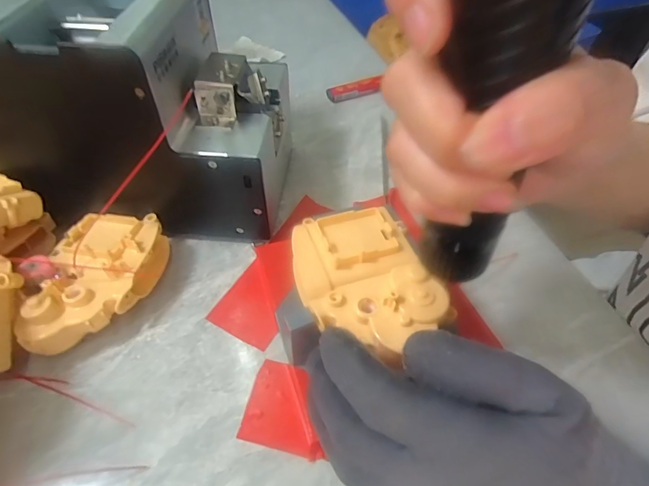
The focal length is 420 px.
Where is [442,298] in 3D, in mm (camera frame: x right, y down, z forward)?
(59, 28, 208)

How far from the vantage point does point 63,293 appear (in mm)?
246

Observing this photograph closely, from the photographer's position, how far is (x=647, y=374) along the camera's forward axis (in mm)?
252

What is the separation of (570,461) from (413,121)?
0.446ft

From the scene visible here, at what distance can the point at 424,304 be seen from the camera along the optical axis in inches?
8.17

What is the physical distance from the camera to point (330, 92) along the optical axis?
0.452 metres

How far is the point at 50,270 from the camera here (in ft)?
0.832

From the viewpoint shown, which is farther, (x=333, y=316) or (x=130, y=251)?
(x=130, y=251)

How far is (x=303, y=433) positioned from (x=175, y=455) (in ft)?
0.226

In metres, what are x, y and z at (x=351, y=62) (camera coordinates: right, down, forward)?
(0.033, -0.221, 0.510)

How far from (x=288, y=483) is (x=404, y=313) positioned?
106mm

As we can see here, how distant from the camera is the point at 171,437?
22.7 cm

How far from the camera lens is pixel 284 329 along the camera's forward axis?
0.265 m

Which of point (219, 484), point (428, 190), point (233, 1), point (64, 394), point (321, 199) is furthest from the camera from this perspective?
point (233, 1)

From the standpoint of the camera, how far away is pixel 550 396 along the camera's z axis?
0.159m

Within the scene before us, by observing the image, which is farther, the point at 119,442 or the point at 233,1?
the point at 233,1

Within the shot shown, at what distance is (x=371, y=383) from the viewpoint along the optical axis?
0.527ft

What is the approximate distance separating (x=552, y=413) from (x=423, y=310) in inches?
2.72

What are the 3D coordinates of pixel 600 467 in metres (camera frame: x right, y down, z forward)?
(0.105, 0.085, 0.158)

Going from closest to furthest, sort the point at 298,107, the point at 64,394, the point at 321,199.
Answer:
the point at 64,394
the point at 321,199
the point at 298,107

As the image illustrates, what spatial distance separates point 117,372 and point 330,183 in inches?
8.51

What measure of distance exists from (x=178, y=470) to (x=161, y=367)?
61 millimetres

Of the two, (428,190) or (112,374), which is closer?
(428,190)
